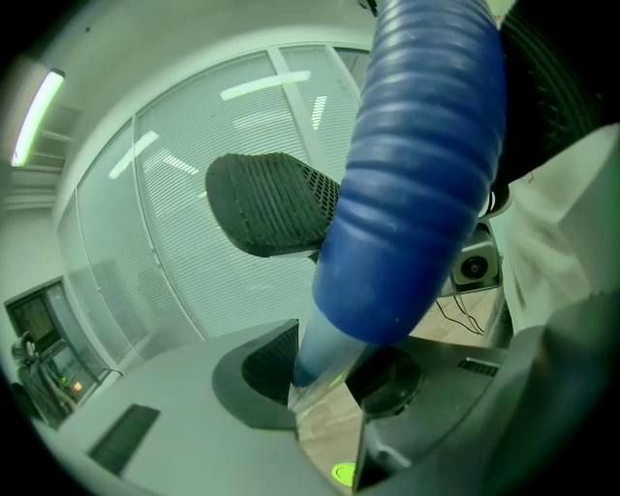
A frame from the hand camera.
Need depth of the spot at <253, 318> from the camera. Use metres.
~0.94 m
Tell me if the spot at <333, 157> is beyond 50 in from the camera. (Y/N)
N
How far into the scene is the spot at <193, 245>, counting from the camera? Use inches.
~31 in
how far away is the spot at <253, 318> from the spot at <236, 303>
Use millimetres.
~157 mm
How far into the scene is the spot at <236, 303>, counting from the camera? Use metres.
~0.90 m
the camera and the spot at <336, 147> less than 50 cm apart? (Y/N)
N
